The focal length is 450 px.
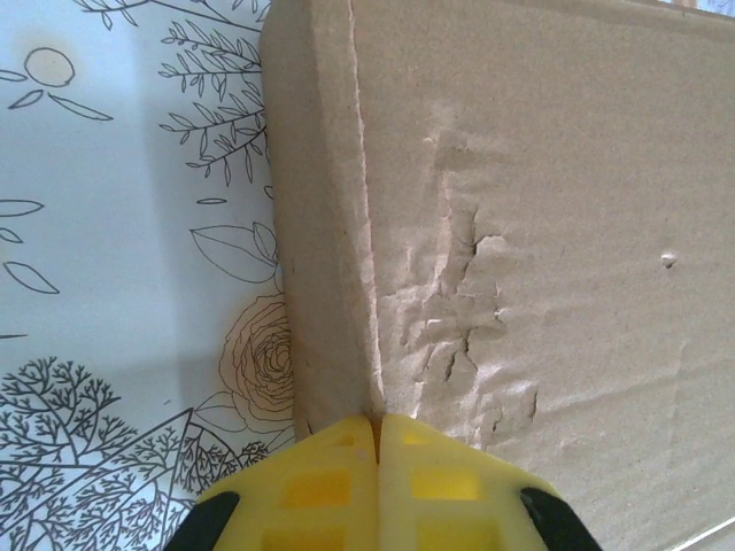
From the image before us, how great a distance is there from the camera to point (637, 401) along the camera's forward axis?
6.74 inches

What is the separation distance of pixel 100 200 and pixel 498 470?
0.099m

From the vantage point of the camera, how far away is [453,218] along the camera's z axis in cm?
11.4

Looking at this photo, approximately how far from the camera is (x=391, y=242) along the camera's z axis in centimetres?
10.3

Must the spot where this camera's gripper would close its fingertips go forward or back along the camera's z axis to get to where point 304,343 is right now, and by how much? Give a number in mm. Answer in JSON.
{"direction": "forward", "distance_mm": 27}

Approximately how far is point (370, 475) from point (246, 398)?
0.067 metres

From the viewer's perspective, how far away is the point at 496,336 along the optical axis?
0.413 feet

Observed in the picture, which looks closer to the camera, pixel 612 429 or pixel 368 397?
pixel 368 397

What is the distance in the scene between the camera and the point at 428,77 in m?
0.106

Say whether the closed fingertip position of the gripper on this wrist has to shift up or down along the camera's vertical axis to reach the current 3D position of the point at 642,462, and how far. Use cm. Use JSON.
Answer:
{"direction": "down", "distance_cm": 4.0}

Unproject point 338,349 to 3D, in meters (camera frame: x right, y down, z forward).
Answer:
(-0.008, 0.017, 0.103)

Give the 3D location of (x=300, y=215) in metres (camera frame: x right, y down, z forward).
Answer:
(-0.018, -0.015, 0.112)

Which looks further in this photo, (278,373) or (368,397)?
(278,373)

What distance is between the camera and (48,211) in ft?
0.308

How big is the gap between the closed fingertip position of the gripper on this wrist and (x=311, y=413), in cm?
3.2

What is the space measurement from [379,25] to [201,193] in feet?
0.194

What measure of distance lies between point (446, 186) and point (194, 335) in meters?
0.074

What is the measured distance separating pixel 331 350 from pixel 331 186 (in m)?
0.038

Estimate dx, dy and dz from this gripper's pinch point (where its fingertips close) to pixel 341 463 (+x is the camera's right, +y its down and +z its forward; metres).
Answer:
(-0.007, -0.004, -0.022)

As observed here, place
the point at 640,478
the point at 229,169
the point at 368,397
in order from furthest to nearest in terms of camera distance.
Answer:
the point at 640,478 → the point at 229,169 → the point at 368,397

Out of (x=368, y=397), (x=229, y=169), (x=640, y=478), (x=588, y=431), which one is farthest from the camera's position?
(x=640, y=478)

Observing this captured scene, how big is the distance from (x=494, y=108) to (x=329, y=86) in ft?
0.159

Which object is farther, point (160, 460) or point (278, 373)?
point (278, 373)

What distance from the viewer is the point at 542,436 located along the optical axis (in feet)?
0.463

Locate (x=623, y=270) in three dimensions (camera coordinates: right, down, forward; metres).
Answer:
(0.090, -0.002, 0.158)

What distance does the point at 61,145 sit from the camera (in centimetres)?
9.5

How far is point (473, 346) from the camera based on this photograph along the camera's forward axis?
0.121 m
